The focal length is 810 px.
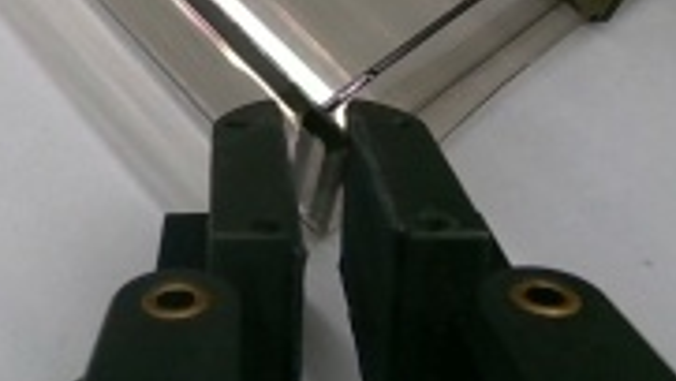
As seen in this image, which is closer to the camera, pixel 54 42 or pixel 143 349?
pixel 143 349

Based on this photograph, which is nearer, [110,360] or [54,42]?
[110,360]

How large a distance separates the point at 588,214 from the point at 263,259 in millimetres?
80

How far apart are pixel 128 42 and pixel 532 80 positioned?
0.071 meters

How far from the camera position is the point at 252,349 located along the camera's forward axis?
0.234ft

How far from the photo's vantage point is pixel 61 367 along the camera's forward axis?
11.1 centimetres

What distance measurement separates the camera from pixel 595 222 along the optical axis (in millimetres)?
136

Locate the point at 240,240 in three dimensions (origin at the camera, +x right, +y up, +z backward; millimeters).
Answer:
(-9, -4, -70)

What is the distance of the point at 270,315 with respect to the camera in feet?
0.235

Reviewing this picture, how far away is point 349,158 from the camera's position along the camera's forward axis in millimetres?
92

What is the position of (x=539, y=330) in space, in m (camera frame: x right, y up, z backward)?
(0.015, -0.010, -0.065)

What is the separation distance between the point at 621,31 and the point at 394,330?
0.334 ft

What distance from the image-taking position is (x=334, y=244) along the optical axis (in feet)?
0.356

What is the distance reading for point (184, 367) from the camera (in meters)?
0.058

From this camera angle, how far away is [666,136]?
0.146 meters

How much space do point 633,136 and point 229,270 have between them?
9.7 centimetres

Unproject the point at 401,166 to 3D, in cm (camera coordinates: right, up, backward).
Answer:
(0.6, 0.3, -8.4)

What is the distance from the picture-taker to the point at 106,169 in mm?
125
